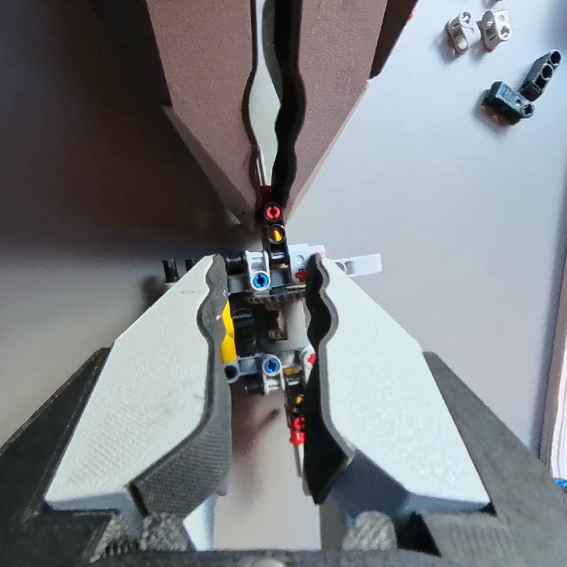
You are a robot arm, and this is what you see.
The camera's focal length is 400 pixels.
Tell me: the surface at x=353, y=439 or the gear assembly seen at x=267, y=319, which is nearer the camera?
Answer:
The surface at x=353, y=439.
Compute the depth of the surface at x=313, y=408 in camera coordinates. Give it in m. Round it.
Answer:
About 0.08 metres.
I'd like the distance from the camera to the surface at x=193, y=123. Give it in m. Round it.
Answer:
About 0.12 metres.
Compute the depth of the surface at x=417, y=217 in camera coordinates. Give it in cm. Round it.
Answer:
About 20 centimetres.
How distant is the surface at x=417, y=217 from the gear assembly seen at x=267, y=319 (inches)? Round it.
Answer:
About 4 inches.
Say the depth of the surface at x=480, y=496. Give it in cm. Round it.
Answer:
About 6 centimetres.
